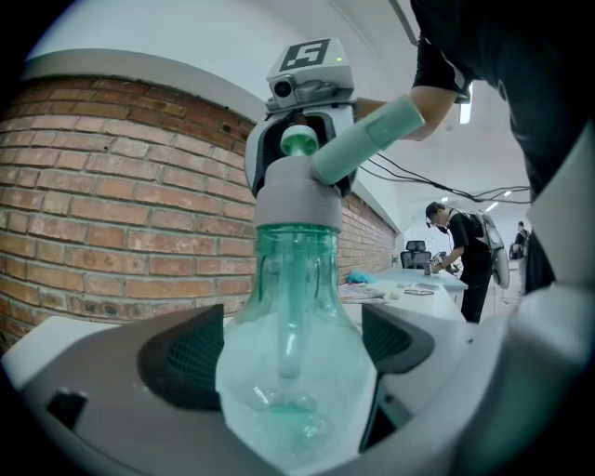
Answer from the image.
Tell me how far into the scene point [177, 165] sits, measured from the camera. [meters] Return JSON. -> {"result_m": 0.296}
point [220, 328] or point [186, 199] nearer to camera
Return JSON. -> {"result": "point [220, 328]"}
Report the depth value at point [306, 210]. [meters] Return JSON. -> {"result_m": 0.087}
Point [265, 142] is how far from the camera (meters)? Return JSON. -> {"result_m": 0.128}
Any idea how far point [191, 257] is from point [177, 165] (meters)? Return JSON. -> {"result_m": 0.266}
Point [372, 221] closer than point [191, 257]? Return JSON. -> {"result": false}
So how far is point [372, 221] from point [265, 142] (meters)? Return JSON. -> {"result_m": 1.553}
